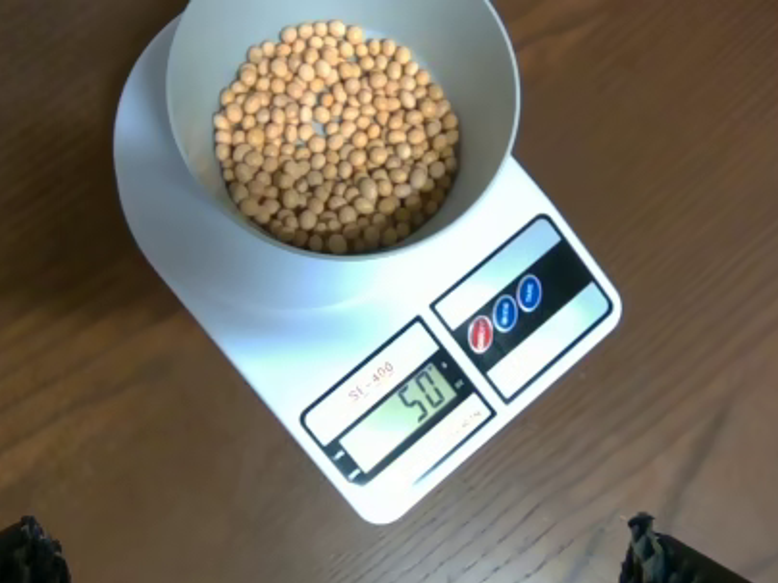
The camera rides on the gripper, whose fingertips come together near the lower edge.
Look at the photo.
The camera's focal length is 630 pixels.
fingertip offset to the bowl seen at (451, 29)	right by 0.038 m, up by 0.077 m, forward by 0.188 m
the white scale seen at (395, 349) depth (from camera)	0.265 m
the display seen at (426, 393) lateral displacement from the fingertips	right by 0.034 m
the white scale left/right from fingers	right by 0.020 m
axial distance tip to the display seen at (426, 393)	0.161 m
